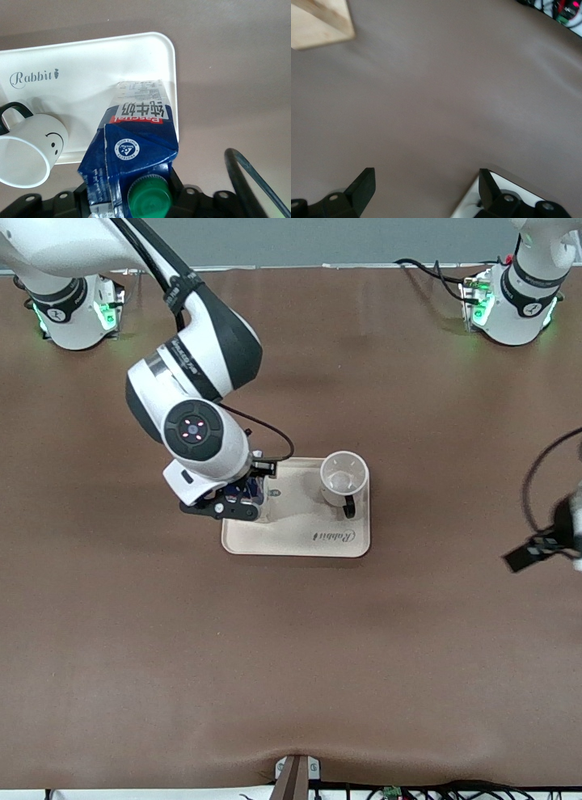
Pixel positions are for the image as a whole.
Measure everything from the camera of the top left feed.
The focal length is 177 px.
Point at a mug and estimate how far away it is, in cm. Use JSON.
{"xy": [28, 151], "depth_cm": 29.4}
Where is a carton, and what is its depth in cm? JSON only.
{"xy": [133, 145], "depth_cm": 13.2}
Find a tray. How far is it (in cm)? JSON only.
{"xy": [91, 64], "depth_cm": 27.9}
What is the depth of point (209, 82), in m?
0.30
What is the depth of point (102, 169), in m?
0.12
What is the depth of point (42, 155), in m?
0.25
